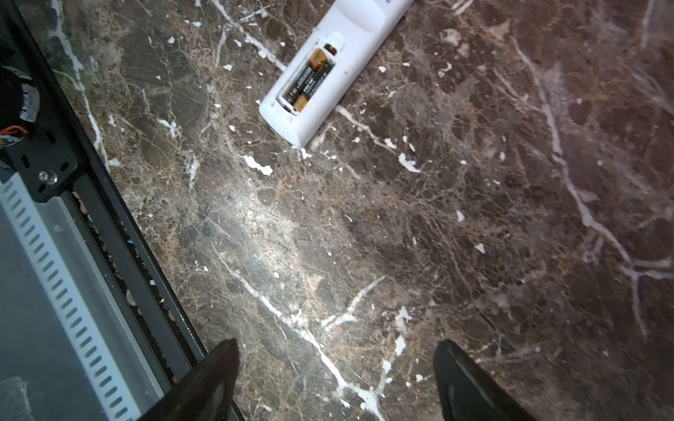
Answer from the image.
Estimate depth: the dark batteries near (x=310, y=78). Answer in mm. Digits only.
Answer:
195
For this image, determine the depth of the remote near (x=328, y=68). Answer in mm. Digits only.
Answer:
191
When you look at this picture and think about how far things are from the camera, which would you say is nearer, the black frame rail near (x=108, y=218) or the surface at (x=442, y=266)?
Answer:
surface at (x=442, y=266)
What is the true 3D distance from the remote near (x=328, y=68) to the dark batteries near (x=310, y=78)? Answer in mm. Digits only.
Answer:
16
Say whether the surface at (x=179, y=86) is located less than 120 mm from the camera that shot this. (yes/no)
Answer:
No
How far is the surface at (x=123, y=73) away from the black frame rail near (x=108, y=218)? Answer in mm. Digits only.
Answer:
142
Depth to the surface at (x=239, y=82), please. Answer in mm. Digits only.
Answer:
224
So which is further, the surface at (x=200, y=151) or the surface at (x=462, y=232)?
Answer:
surface at (x=200, y=151)
